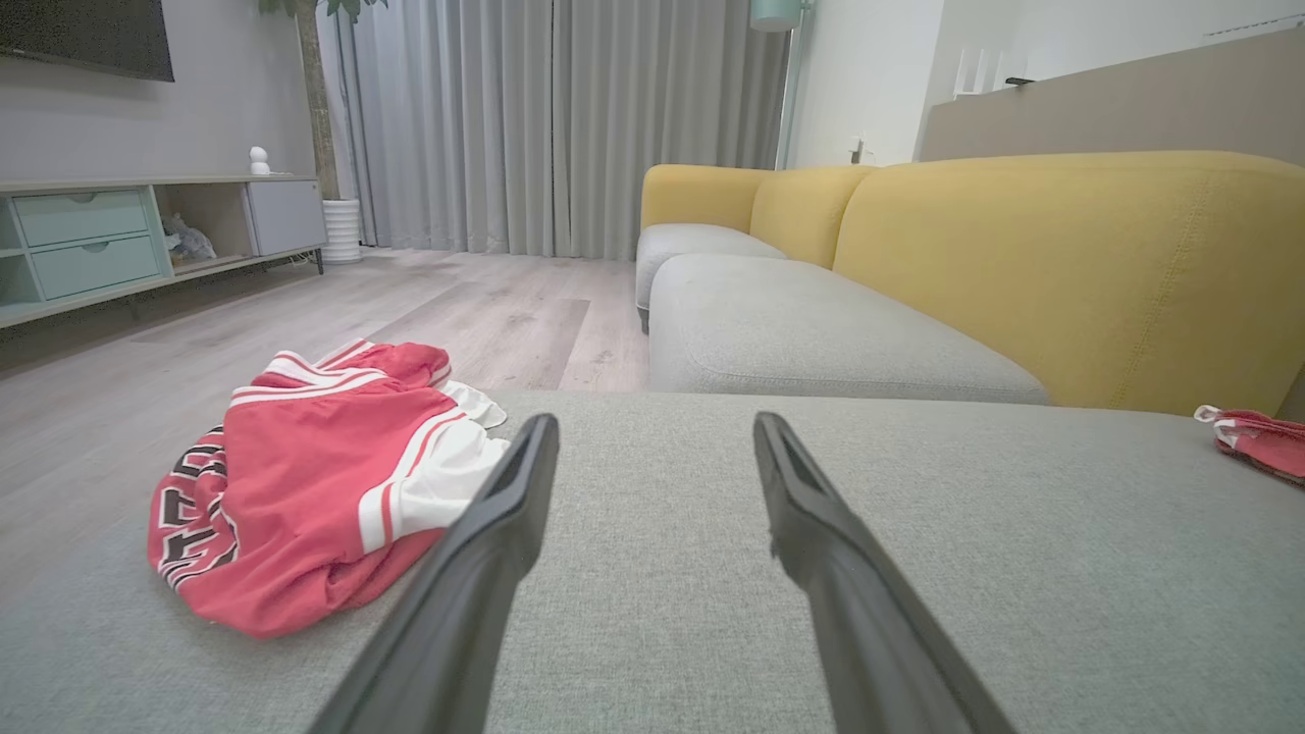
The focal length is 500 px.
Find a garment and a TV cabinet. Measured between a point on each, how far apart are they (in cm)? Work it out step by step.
Garment: at (306, 479), depth ≈ 26.5 cm
TV cabinet: at (123, 233), depth ≈ 151.8 cm
Offset in the image plane ≈ 161.5 cm
Depth offset = 151.8 - 26.5 = 125.3 cm
Distance = sqrt(offset in the image plane^2 + depth offset^2) = sqrt(161.5^2 + 125.3^2) = 204.4 cm
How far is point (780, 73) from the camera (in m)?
3.283
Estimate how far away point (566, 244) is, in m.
3.606
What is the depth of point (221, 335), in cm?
165.5
